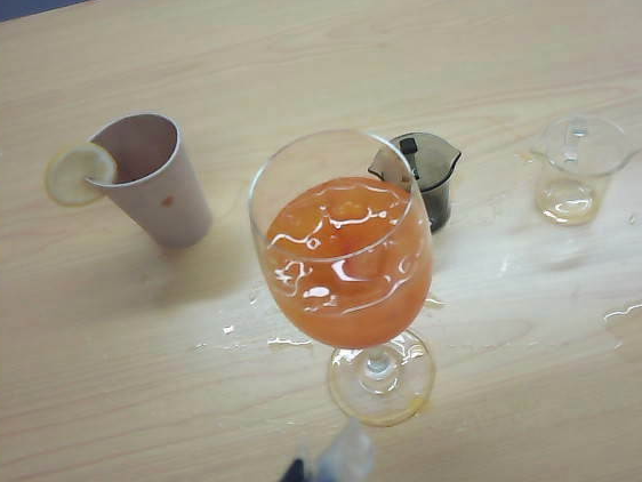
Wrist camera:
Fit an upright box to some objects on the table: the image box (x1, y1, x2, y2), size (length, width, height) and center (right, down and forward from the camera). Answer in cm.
wine glass: [249, 130, 435, 426]; [7.5, 7.1, 19.2]; [2.5, 4.0, 28.3] cm
clear measuring cup: [531, 115, 636, 225]; [7.1, 7.0, 4.1]; [19.7, -5.9, 40.5] cm

